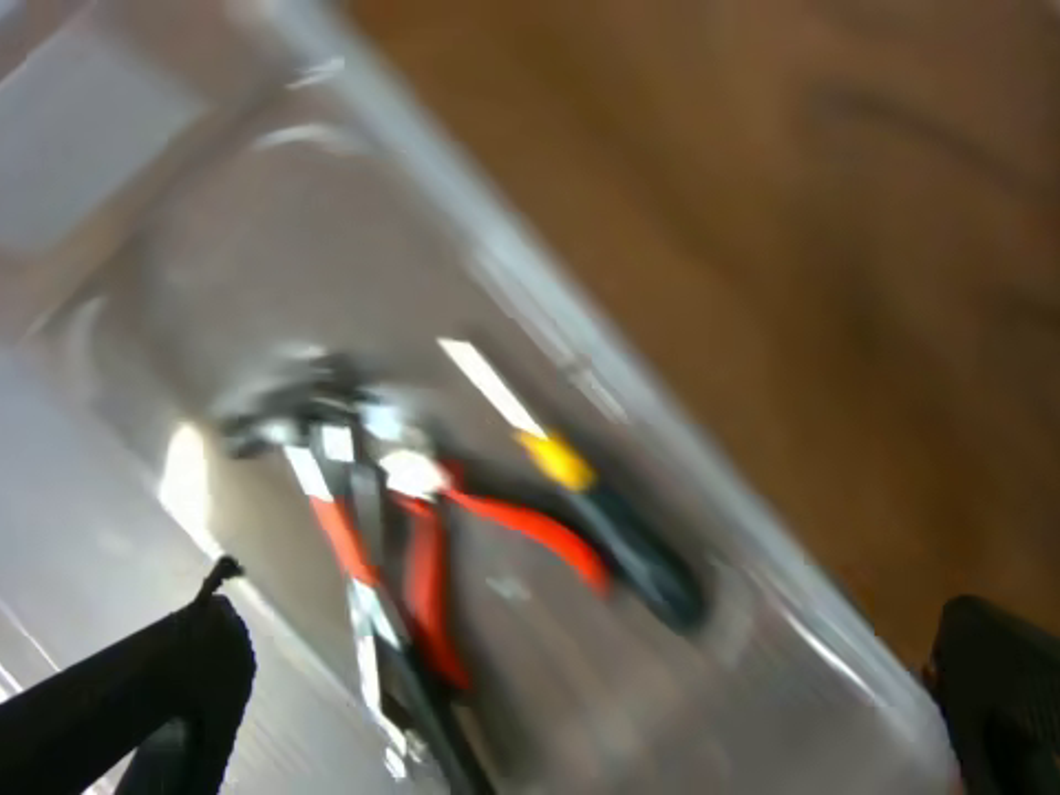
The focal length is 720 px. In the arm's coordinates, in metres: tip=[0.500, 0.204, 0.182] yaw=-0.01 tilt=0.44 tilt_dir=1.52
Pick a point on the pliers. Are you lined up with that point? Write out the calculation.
Pliers: pixel (429, 586)
Spot straight below the gripper: (579, 491)
Gap right in the picture ≈ -0.060 m
Gap up in the picture ≈ -0.040 m
Picture right, in the arm's axes = (cos(yaw), sin(yaw)) = (cos(-0.01), sin(-0.01)) = (1.000, -0.010)
Picture up, in the arm's axes = (-sin(yaw), cos(yaw)) = (0.010, 1.000)
Move = gap right × picture right + gap up × picture up = -0.060 × (1.000, -0.010) + (-0.040) × (0.010, 1.000) = (-0.060, -0.039) m
Goal = tip + move = (0.500, 0.204) + (-0.060, -0.039) = (0.440, 0.165) m
Distance to move = √((-0.060)² + (-0.039)²) = 0.072 m
Lined up (within 0.02 m)? 0.072 ≥ 0.02, so no
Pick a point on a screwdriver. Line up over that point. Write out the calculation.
Screwdriver: pixel (603, 520)
Spot straight below the gripper: (579, 491)
Gap right in the picture ≈ 0.009 m
Gap up in the picture ≈ -0.011 m
Picture right, in the arm's axes = (cos(yaw), sin(yaw)) = (cos(-0.01), sin(-0.01)) = (1.000, -0.010)
Picture up, in the arm's axes = (-sin(yaw), cos(yaw)) = (0.010, 1.000)
Move = gap right × picture right + gap up × picture up = 0.009 × (1.000, -0.010) + (-0.011) × (0.010, 1.000) = (0.009, -0.011) m
Goal = tip + move = (0.500, 0.204) + (0.009, -0.011) = (0.509, 0.193) m
Distance to move = √(0.009² + (-0.011)²) = 0.014 m
Lined up before the move (within 0.02 m)? 0.014 < 0.02, so yes
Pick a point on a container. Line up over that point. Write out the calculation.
Container: pixel (18, 244)
Spot straight below the gripper: (579, 491)
Gap right in the picture ≈ -0.203 m
Gap up in the picture ≈ 0.090 m
Picture right, in the arm's axes = (cos(yaw), sin(yaw)) = (cos(-0.01), sin(-0.01)) = (1.000, -0.010)
Picture up, in the arm's axes = (-sin(yaw), cos(yaw)) = (0.010, 1.000)
Move = gap right × picture right + gap up × picture up = -0.203 × (1.000, -0.010) + 0.090 × (0.010, 1.000) = (-0.202, 0.092) m
Goal = tip + move = (0.500, 0.204) + (-0.202, 0.092) = (0.298, 0.296) m
Distance to move = √((-0.202)² + 0.092²) = 0.222 m
Lined up before the move (within 0.02 m)? 0.222 ≥ 0.02, so no
